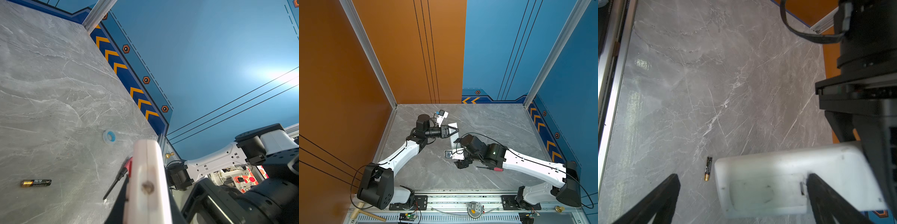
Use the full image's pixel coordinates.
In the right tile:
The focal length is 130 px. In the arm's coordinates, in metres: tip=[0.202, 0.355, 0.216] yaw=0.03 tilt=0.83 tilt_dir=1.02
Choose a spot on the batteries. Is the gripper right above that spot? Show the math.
Batteries: pixel (708, 168)
Going straight down, the gripper lands at: (737, 176)
Offset right in the image ≈ 0.031 m, after correcting for the viewing angle (in raw pixels, the point is left of the landing spot)
Offset up in the image ≈ -0.033 m, after correcting for the viewing angle (in raw pixels, the point is above the landing spot)
Image right, in the arm's axes = (cos(yaw), sin(yaw)) = (cos(0.03), sin(0.03)) = (1.000, 0.030)
Image up, in the arm's axes = (-sin(yaw), cos(yaw)) = (-0.030, 1.000)
Move = offset right × image right + offset up × image up = 0.031 × (1.000, 0.030) + (-0.033) × (-0.030, 1.000) = (0.032, -0.032) m
Target = tip + move = (0.202, 0.355) + (0.032, -0.032) = (0.234, 0.323) m
Length of the move = √(0.032² + (-0.032)²) = 0.045 m
Lined up (within 0.02 m)? 0.045 ≥ 0.02, so no
